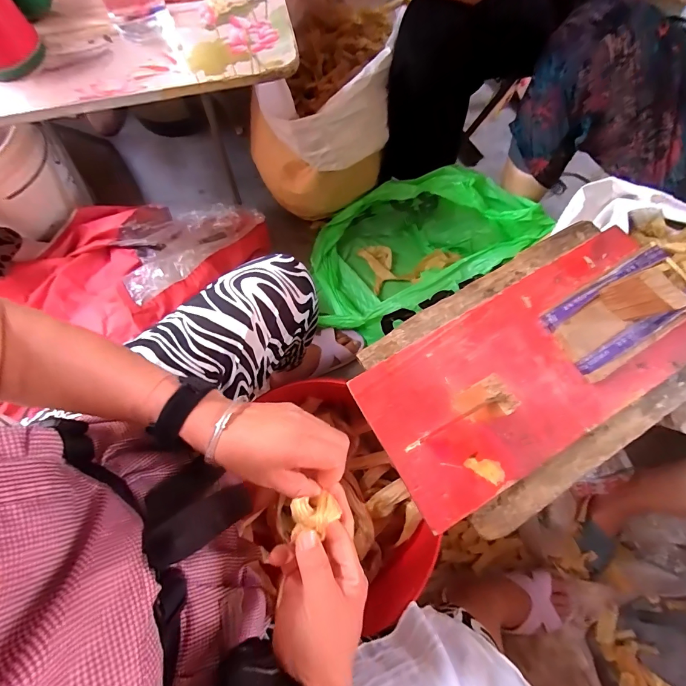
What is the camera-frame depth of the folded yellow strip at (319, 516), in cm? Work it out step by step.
Opposite edges: (291, 516), (341, 516)
Physical span across the view ≈ 4.0 cm
Span in the image = 341 - 291 = 50 px
Focal length ≈ 370 px
Distance from the camera = focal length · physical span / span in the image = 370 · 4.0 / 50 = 29.6 cm
